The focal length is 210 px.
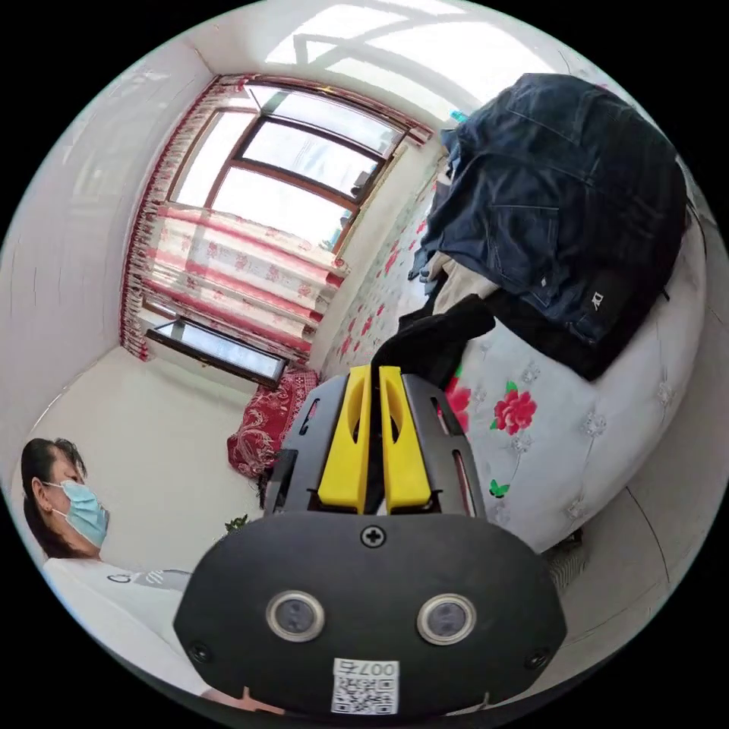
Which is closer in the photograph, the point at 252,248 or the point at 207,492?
the point at 207,492

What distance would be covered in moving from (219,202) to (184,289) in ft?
4.61

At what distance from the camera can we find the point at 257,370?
9.618ft

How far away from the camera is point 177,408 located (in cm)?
245.2

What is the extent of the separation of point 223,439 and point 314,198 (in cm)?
365.0

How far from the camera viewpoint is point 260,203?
228.9 cm

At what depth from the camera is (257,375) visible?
279.4 centimetres

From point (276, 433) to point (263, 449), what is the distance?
0.27 metres

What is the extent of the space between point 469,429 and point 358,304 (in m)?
2.51

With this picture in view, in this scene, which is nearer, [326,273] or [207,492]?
[207,492]

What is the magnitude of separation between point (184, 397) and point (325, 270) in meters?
2.89

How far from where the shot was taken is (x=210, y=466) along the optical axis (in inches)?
84.32

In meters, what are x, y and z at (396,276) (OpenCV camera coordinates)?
(0.343, -0.924, 1.953)

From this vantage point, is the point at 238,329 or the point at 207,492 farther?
the point at 238,329

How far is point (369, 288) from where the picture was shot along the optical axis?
2.72m

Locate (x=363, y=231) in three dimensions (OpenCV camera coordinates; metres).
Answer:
(0.034, -1.962, 2.638)

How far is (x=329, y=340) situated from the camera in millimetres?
3245

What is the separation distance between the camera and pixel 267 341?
9.800ft

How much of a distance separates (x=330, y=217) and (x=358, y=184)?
0.68 meters

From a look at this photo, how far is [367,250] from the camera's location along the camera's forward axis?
9.082ft

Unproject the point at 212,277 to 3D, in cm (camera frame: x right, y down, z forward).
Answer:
(-214.9, -135.3, 246.4)
